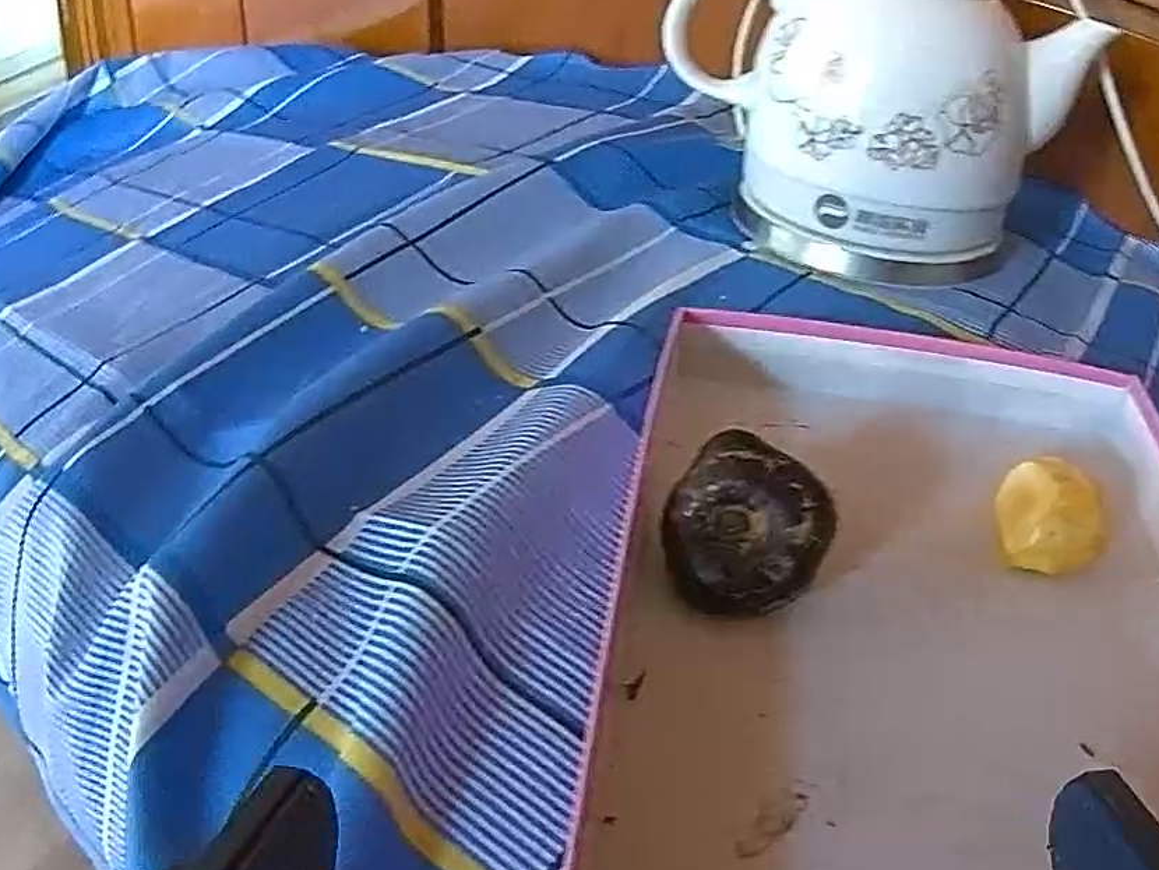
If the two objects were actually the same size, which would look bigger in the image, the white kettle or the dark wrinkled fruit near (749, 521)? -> The dark wrinkled fruit.
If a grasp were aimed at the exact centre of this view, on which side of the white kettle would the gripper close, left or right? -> Left.
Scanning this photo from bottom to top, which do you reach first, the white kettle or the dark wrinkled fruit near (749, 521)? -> The dark wrinkled fruit.
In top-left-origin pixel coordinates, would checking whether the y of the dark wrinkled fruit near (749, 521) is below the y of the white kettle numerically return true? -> No.
